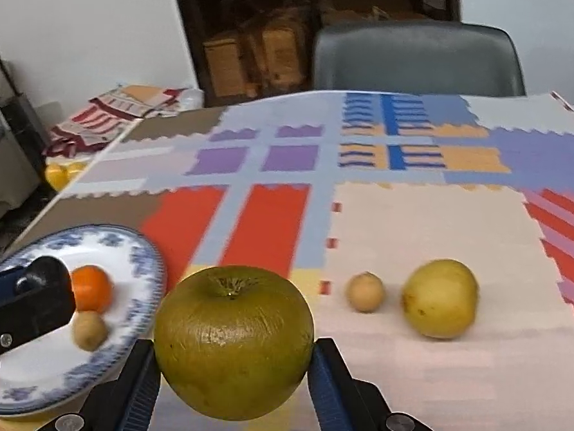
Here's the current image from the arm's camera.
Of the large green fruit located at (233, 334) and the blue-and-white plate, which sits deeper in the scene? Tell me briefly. The blue-and-white plate.
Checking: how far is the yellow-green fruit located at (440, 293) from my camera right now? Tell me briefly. 20.3 centimetres or so.
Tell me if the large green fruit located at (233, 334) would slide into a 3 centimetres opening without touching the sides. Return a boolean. false
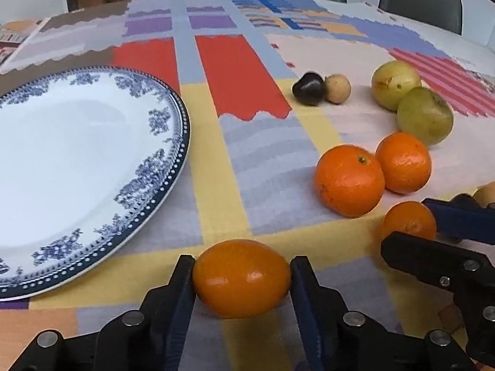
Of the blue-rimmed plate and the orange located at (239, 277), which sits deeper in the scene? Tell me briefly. The blue-rimmed plate.
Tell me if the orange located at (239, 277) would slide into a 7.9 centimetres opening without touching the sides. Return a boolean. true
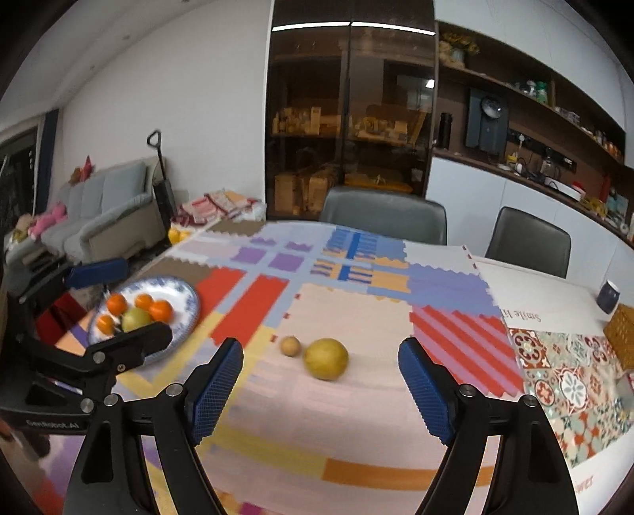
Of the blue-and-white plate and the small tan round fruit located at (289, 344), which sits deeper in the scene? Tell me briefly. The blue-and-white plate.
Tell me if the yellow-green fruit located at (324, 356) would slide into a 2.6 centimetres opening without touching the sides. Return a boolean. false
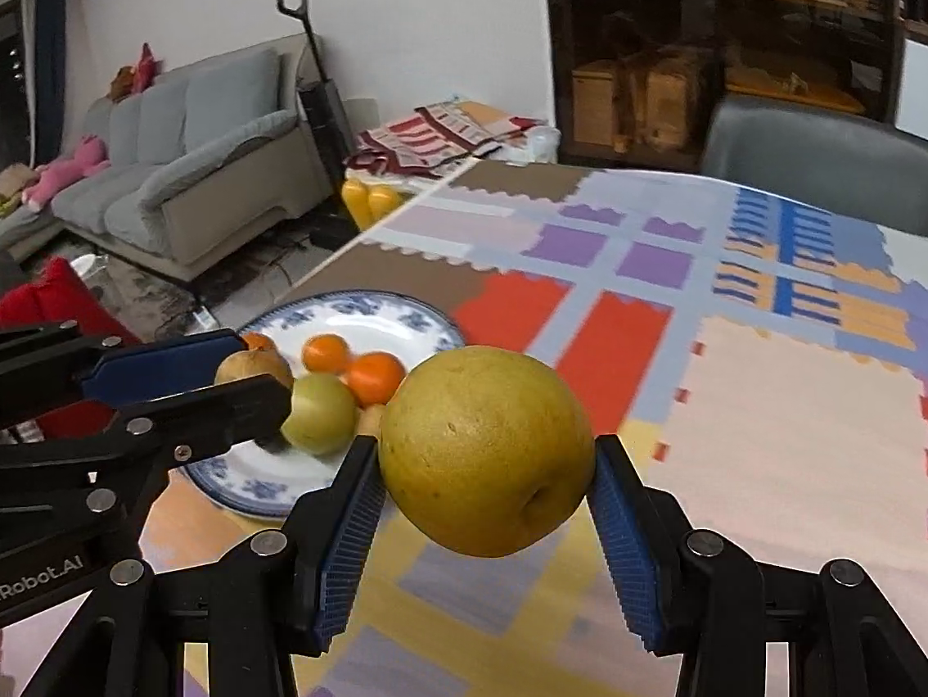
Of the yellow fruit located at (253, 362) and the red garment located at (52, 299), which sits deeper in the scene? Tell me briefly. The red garment.
